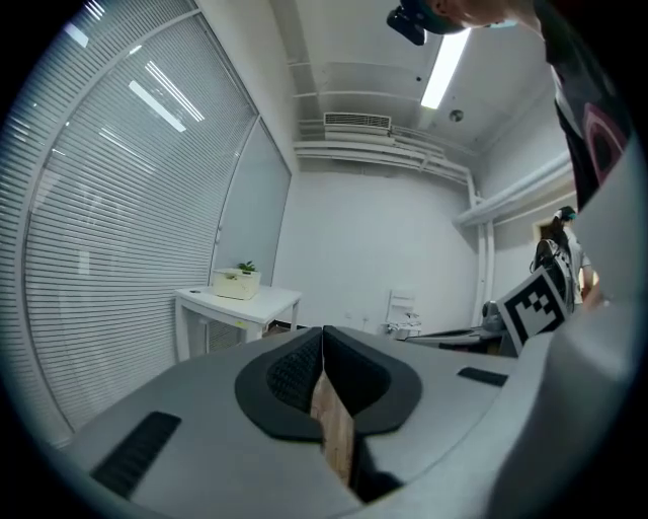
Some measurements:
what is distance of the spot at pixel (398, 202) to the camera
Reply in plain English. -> The camera is separated from the spot at pixel (398, 202) by 2.26m.
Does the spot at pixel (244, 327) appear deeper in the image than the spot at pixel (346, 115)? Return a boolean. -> false
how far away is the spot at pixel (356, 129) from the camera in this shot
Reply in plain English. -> The distance from the camera to the spot at pixel (356, 129) is 1.74m.
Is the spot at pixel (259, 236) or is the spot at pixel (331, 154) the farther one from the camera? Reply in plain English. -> Comparing how far the spot at pixel (259, 236) and the spot at pixel (331, 154) are from the camera, the farther is the spot at pixel (331, 154).
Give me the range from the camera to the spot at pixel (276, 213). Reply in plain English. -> From the viewpoint of this photo, the spot at pixel (276, 213) is 1.98m away.
